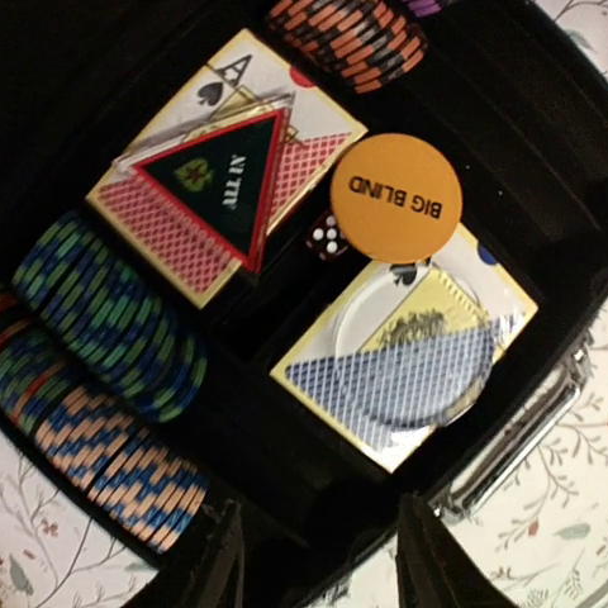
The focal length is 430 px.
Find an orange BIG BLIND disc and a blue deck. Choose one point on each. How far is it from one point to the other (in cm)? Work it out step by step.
Orange BIG BLIND disc: at (397, 198), depth: about 15.0 cm
Blue deck: at (404, 381), depth: about 15.9 cm
Gap in the image plane: about 6.7 cm
Depth gap = 15.9 - 15.0 = 0.9 cm
Total distance = sqrt(gap in the image plane^2 + depth gap^2) = sqrt(6.7^2 + 0.9^2) = 6.8 cm
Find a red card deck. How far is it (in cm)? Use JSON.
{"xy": [189, 233], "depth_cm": 15.0}
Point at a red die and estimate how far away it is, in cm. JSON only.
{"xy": [324, 236], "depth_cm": 15.8}
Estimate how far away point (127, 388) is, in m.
0.140
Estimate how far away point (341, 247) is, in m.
0.159
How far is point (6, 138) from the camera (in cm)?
12.7
